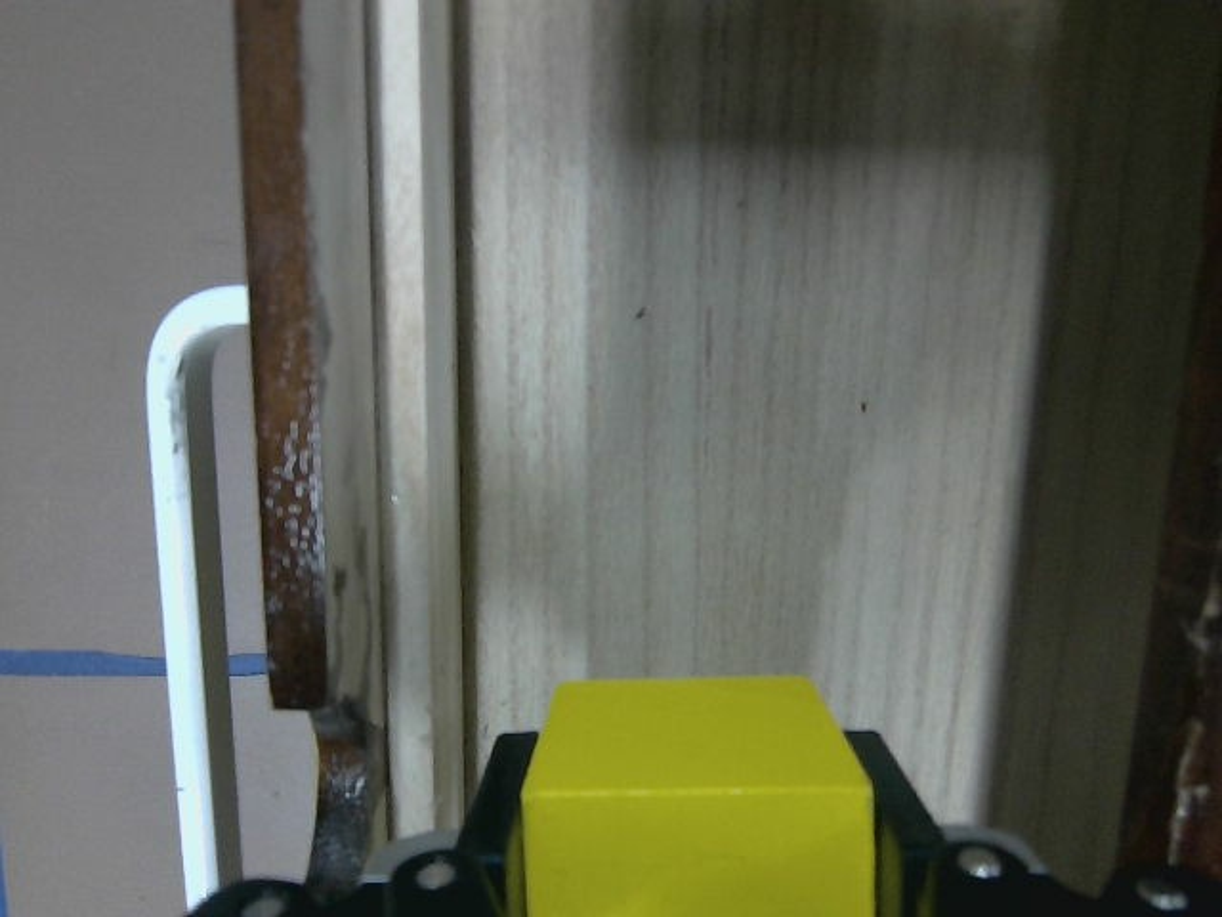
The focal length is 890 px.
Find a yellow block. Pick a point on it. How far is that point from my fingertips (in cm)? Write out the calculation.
Where the fingertips would meet: at (684, 779), depth ≈ 16.0 cm
Yellow block: at (701, 797), depth ≈ 12.7 cm
Forward = object depth − fingertip depth = 12.7 − 16.0 = -3.3 cm
Right of the fingertips ≈ 0.0 cm
Down from the fingertips ≈ -0.9 cm
Distance = √(forward² + right² + down²) = √((-3.3)² + 0.0² + (-0.9)²) = 3.4 cm
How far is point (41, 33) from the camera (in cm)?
29.1
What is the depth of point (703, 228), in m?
0.194
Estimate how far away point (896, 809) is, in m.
0.131
